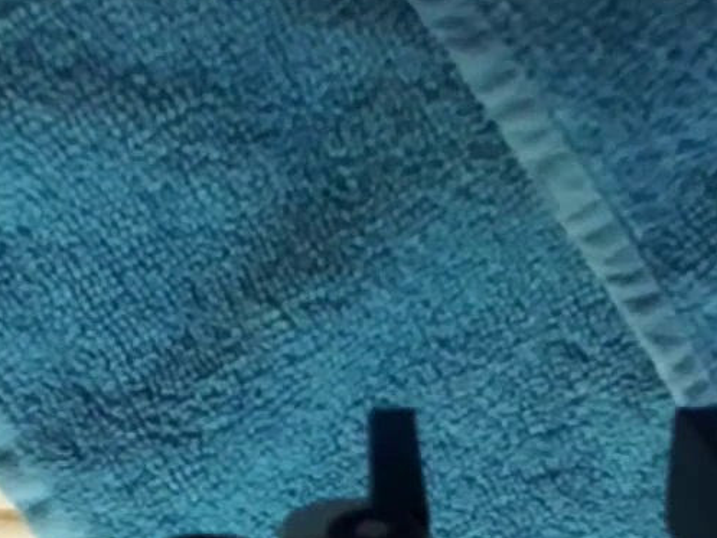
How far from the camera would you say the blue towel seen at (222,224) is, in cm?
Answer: Its depth is about 18.7 cm.
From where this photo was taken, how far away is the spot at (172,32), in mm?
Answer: Roughly 177 mm.
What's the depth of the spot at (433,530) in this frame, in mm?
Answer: Roughly 210 mm from the viewpoint.
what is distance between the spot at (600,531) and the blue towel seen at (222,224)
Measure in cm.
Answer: About 10.0 cm, straight-line.
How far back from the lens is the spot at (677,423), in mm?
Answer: Its depth is about 164 mm.
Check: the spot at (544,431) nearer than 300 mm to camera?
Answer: Yes.
